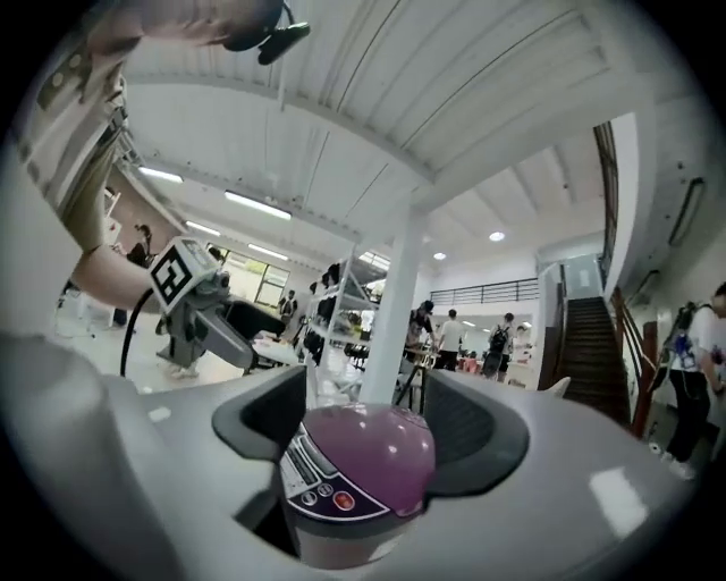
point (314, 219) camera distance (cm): 293
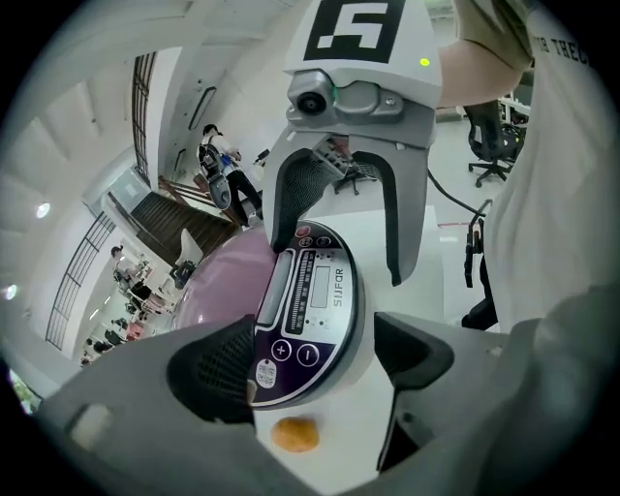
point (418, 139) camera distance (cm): 8
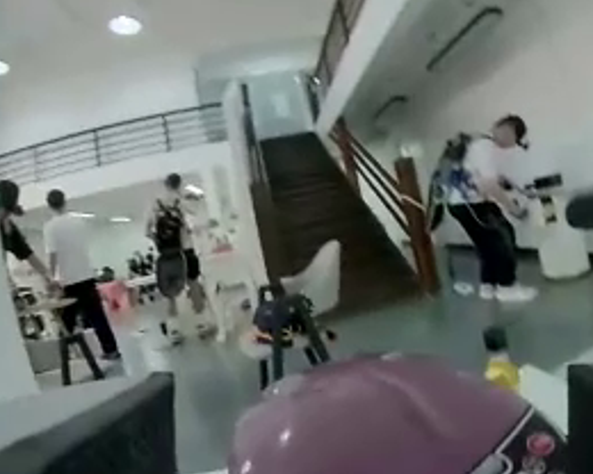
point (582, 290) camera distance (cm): 191
